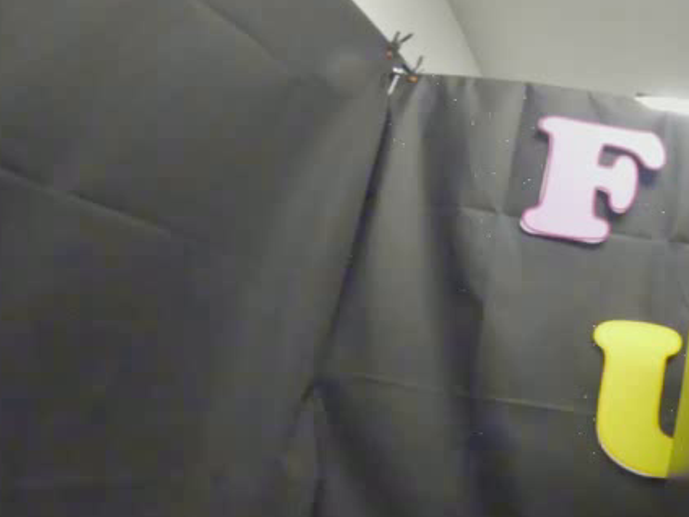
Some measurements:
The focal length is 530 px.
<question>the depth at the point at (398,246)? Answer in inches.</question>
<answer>About 42.6 in</answer>
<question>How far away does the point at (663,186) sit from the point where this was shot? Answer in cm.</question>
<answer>About 96.6 cm</answer>
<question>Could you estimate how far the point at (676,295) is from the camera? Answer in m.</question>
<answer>About 0.878 m</answer>
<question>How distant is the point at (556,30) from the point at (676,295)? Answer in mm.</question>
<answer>About 2065 mm</answer>
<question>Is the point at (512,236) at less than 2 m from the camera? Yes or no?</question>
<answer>Yes</answer>
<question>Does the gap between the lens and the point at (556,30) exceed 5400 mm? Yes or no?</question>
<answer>No</answer>
